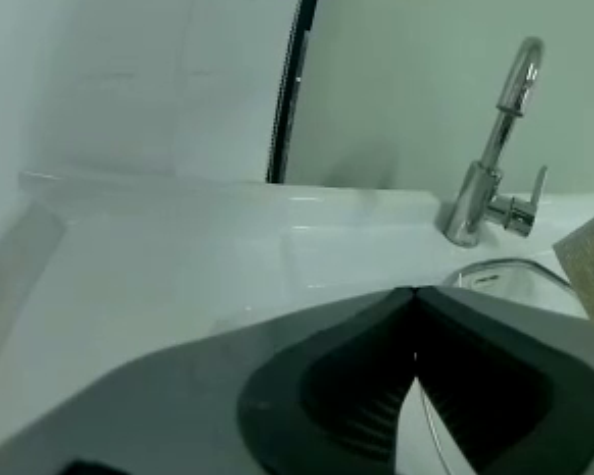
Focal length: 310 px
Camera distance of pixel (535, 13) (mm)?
Approximately 362 mm.
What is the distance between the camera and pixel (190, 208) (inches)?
Around 13.4 in.
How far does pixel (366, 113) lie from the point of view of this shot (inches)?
Somewhere near 18.0 in.
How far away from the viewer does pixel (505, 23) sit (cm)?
37.6 cm, roughly.
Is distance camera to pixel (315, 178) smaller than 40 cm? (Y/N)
N
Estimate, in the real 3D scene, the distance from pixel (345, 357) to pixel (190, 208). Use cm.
About 29.3 cm, straight-line.
